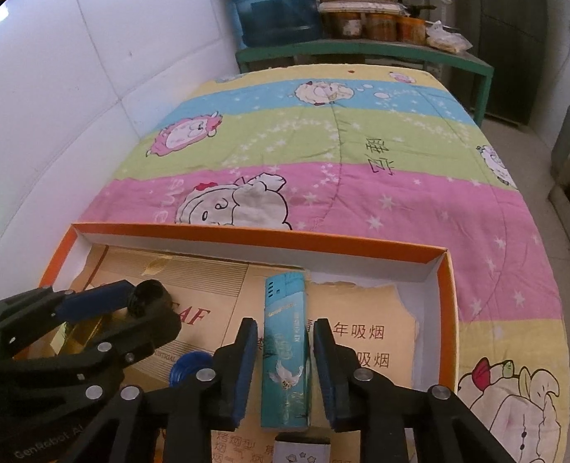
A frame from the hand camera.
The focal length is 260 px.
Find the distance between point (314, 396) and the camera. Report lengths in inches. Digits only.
3.9
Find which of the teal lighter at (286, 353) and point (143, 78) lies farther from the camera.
point (143, 78)
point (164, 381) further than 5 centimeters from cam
yes
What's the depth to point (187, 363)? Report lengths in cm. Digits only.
10.7
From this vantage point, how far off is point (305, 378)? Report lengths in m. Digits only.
0.099
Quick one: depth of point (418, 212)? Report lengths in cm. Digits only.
16.7
